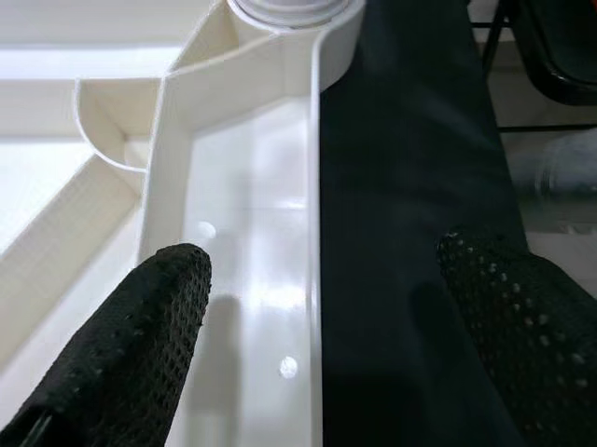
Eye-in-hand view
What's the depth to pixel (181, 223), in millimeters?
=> It's roughly 145 millimeters from the lens.
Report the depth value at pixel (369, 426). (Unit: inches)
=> The camera is 5.1 inches from pixel (369, 426).
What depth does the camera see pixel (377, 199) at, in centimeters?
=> It's about 16.1 centimeters away.
